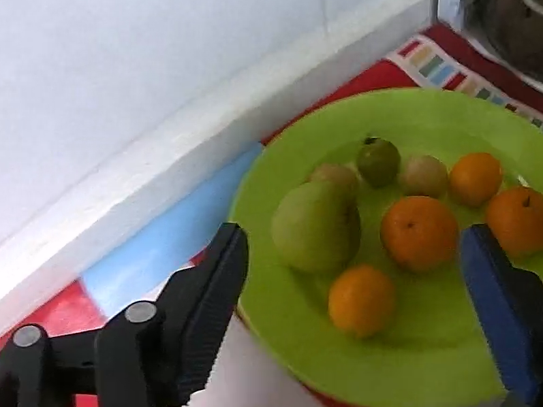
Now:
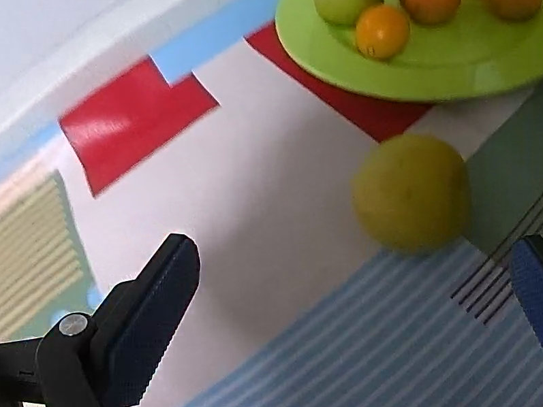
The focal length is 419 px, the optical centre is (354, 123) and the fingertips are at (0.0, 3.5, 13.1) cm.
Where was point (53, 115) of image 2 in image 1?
out of view
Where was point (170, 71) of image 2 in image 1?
[106, 295]
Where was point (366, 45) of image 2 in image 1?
[345, 325]
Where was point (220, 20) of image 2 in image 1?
[162, 230]
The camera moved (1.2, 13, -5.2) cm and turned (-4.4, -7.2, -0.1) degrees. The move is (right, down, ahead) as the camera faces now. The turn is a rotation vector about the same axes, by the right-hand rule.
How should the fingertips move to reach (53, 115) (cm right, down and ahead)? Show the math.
In image 1: out of view, so can't triangulate
Depth ≈ 25.1 cm
Right of the camera ≈ -22.2 cm
Down from the camera ≈ -0.6 cm
Offset = (right, down, depth) - fingertips = (-22.2, -0.6, 25.1) - (0.0, 3.5, 13.1) = (-22.2, -4.1, 12.0) cm
Between the fingers? no
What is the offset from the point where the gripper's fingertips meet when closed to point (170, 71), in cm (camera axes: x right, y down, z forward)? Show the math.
In image 1: (106, 295)
Lens distortion: too large to triangulate
Depth ≈ 28.3 cm
Right of the camera ≈ -13.4 cm
Down from the camera ≈ -3.8 cm
Offset = (right, down, depth) - fingertips = (-13.4, -3.8, 28.3) - (0.0, 3.5, 13.1) = (-13.4, -7.3, 15.2) cm
Between the fingers? no
